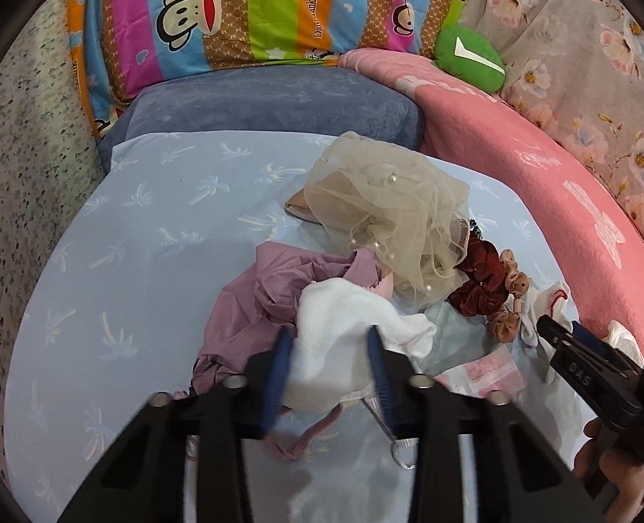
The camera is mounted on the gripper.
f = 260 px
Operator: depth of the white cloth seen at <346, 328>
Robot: approximately 0.119 m
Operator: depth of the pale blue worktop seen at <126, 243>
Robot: approximately 0.202 m
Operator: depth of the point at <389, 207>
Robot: approximately 0.140 m
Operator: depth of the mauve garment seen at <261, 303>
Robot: approximately 0.147 m
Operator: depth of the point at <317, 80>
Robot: approximately 0.592 m
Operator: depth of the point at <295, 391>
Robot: approximately 0.110 m
